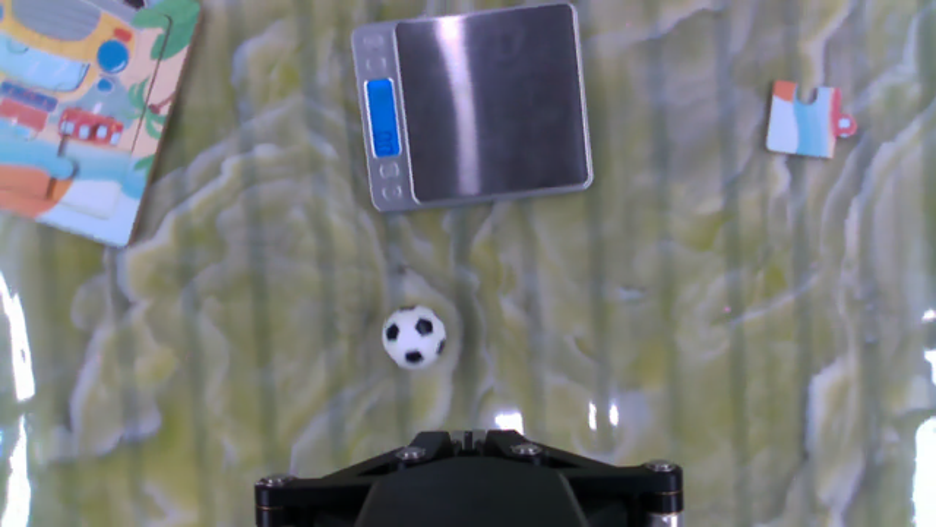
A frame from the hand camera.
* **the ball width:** 3.5 cm.
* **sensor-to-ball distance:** 36.3 cm.
